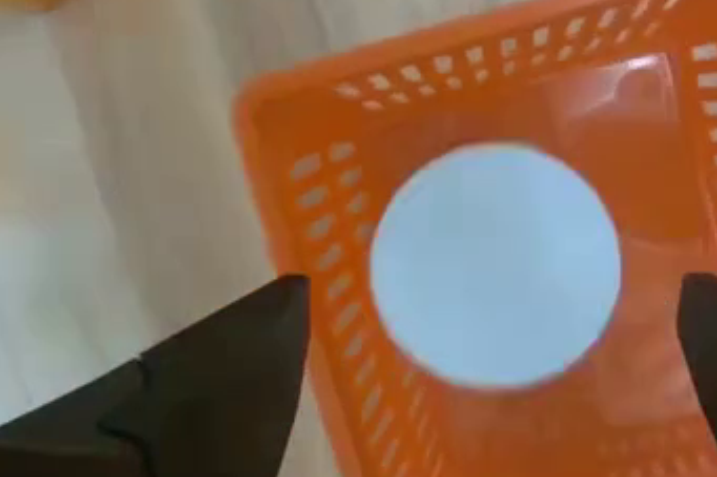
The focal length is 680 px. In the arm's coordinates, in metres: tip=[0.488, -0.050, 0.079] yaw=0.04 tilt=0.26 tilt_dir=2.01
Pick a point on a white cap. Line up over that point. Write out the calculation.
White cap: pixel (497, 244)
Spot straight below the gripper: (497, 281)
Error right in the image ~ -0.001 m
Error up in the image ~ 0.007 m
Image right, in the arm's axes = (cos(yaw), sin(yaw)) = (cos(0.04), sin(0.04)) = (0.999, 0.040)
Image up, in the arm's axes = (-sin(yaw), cos(yaw)) = (-0.040, 0.999)
Move = error right * image right + error up * image up = -0.001 * (0.999, 0.040) + 0.007 * (-0.040, 0.999) = (-0.001, 0.007) m
Target = tip + move = (0.488, -0.050) + (-0.001, 0.007) = (0.487, -0.043) m
Distance to move = sqrt((-0.001)**2 + 0.007**2) = 0.007 m
Lined up already (within 0.02 m)? 0.007 < 0.02, so yes
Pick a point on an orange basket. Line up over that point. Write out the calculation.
Orange basket: pixel (654, 72)
Spot straight below the gripper: (497, 281)
Error right in the image ~ 0.040 m
Error up in the image ~ 0.038 m
Image right, in the arm's axes = (cos(yaw), sin(yaw)) = (cos(0.04), sin(0.04)) = (0.999, 0.040)
Image up, in the arm's axes = (-sin(yaw), cos(yaw)) = (-0.040, 0.999)
Move = error right * image right + error up * image up = 0.040 * (0.999, 0.040) + 0.038 * (-0.040, 0.999) = (0.038, 0.040) m
Target = tip + move = (0.488, -0.050) + (0.038, 0.040) = (0.526, -0.010) m
Distance to move = sqrt(0.038**2 + 0.040**2) = 0.055 m
Lined up already (within 0.02 m)? 0.055 >= 0.02, so no
